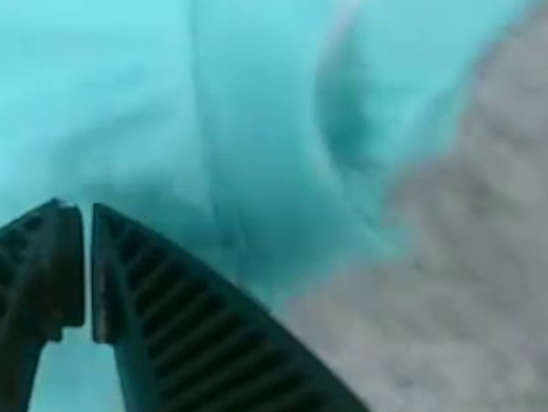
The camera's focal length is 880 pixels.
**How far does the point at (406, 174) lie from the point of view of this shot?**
15.1 centimetres

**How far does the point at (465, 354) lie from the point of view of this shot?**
17.5 centimetres

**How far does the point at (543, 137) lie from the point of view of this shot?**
15.2 centimetres

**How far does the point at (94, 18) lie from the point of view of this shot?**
12.9 centimetres

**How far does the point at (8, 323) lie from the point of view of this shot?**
10.4 centimetres

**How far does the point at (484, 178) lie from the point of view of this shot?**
15.5 centimetres

